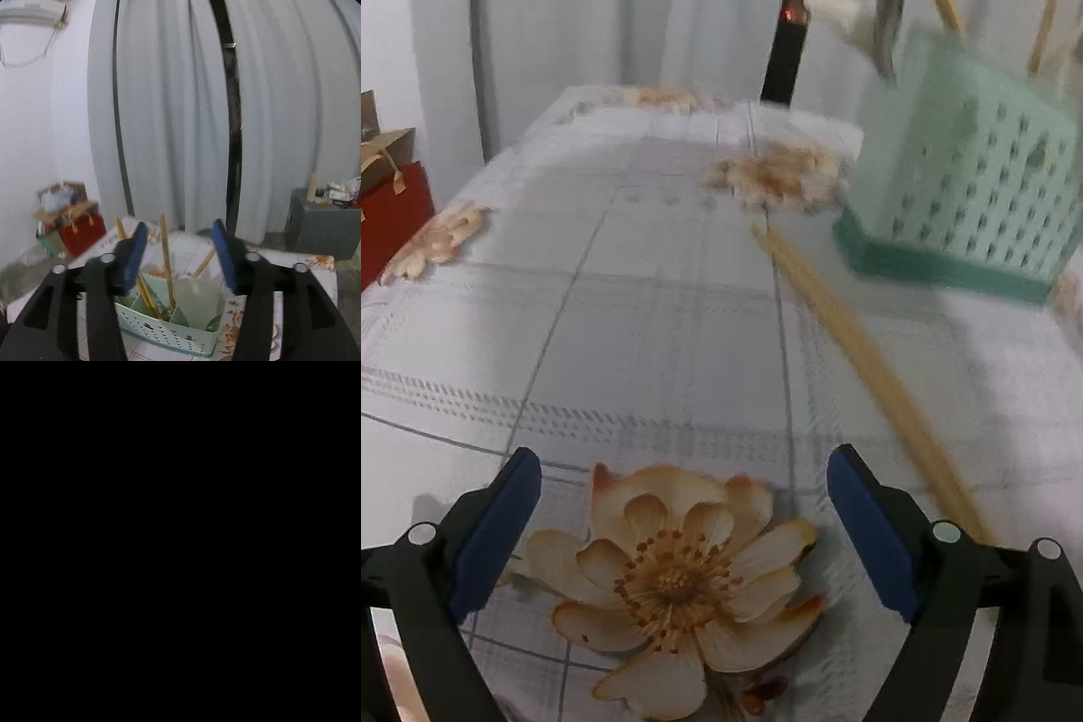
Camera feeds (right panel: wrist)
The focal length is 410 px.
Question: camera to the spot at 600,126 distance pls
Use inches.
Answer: 13.0 in

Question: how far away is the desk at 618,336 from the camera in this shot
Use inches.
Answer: 6.6 in

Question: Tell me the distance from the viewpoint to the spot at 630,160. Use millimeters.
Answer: 283 mm

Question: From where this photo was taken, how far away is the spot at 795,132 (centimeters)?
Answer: 38.4 cm

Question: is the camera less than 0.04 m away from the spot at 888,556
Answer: no

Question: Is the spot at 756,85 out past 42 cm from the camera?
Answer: yes

